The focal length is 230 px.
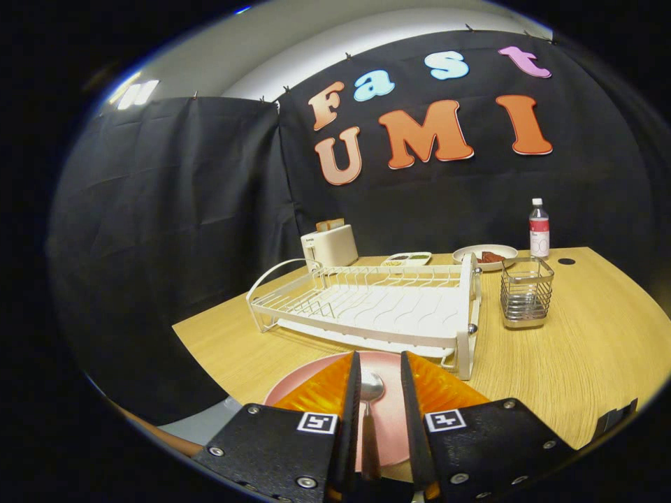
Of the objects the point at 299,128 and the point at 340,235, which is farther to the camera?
the point at 299,128

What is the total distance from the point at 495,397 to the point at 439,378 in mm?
150

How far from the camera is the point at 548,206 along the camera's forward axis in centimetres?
50.3

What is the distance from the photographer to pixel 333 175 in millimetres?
1062

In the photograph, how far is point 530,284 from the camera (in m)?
0.226

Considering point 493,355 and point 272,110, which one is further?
point 272,110

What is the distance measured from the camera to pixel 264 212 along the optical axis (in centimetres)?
120.0

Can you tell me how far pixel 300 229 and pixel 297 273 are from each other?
1.508 feet

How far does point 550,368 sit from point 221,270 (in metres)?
1.234

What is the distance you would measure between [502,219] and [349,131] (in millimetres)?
790

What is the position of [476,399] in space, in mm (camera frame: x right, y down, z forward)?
(59, 77, 66)

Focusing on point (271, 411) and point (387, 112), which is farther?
point (387, 112)

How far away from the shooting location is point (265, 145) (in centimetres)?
118.3

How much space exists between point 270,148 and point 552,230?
1.457 m

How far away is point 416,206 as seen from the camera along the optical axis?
2.754 ft

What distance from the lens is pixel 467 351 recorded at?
17.9cm

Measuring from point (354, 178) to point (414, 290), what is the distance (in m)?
0.719

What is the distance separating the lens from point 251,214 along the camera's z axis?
1.156 meters

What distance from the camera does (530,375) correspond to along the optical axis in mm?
144

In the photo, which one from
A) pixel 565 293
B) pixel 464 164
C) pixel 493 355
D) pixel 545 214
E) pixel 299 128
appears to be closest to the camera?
pixel 493 355

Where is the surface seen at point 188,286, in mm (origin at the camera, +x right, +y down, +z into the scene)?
(-733, 178, 943)

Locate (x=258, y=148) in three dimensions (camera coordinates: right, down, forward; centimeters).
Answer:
(-47.2, -68.1, 116.1)

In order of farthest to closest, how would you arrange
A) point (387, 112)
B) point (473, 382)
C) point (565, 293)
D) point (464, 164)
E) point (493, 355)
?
point (387, 112) > point (464, 164) > point (565, 293) > point (493, 355) > point (473, 382)
